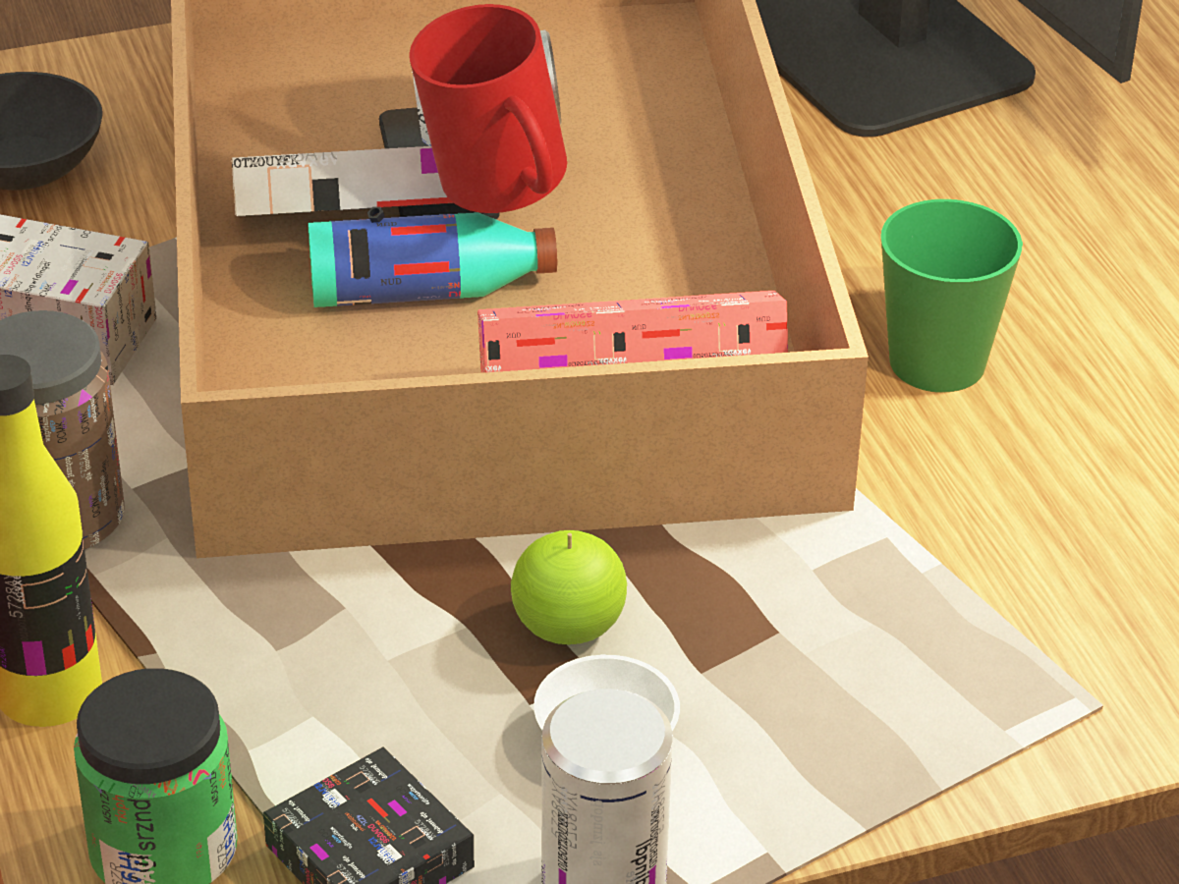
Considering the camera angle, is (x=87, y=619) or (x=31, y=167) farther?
(x=31, y=167)

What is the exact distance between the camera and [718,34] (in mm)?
2115

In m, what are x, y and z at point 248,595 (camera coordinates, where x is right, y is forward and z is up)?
(-0.201, 1.711, -0.091)

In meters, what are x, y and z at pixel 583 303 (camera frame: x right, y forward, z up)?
(-0.004, 1.797, 0.086)

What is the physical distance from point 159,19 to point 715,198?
5.508ft

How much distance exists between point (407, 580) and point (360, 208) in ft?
1.241

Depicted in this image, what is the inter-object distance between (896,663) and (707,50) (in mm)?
656

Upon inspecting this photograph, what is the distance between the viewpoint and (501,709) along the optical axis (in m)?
1.641

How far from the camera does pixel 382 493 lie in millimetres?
1721

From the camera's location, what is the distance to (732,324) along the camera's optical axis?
1777 mm

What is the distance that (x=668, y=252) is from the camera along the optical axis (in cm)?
197.3

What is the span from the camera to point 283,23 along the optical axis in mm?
2189

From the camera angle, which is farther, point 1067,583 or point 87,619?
point 1067,583

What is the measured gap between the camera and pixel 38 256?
6.096 ft

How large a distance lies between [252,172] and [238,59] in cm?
26.8

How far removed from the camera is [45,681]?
160.8 cm

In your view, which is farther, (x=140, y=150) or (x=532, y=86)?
(x=140, y=150)

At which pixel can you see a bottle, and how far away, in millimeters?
(421, 258), 1890 millimeters
